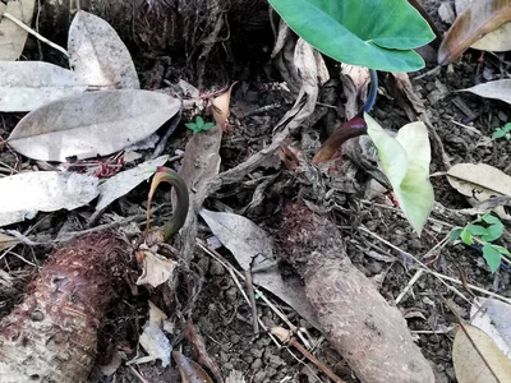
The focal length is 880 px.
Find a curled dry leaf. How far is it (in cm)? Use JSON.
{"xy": [92, 124], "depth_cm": 65.5}
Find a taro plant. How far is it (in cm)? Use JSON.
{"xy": [373, 46], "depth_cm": 56.8}
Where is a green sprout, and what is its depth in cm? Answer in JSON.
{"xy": [486, 239], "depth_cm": 62.5}
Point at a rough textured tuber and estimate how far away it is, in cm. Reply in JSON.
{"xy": [355, 312], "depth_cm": 57.1}
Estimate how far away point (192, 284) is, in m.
0.59
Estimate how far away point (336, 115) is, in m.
0.67
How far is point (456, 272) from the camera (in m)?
0.62
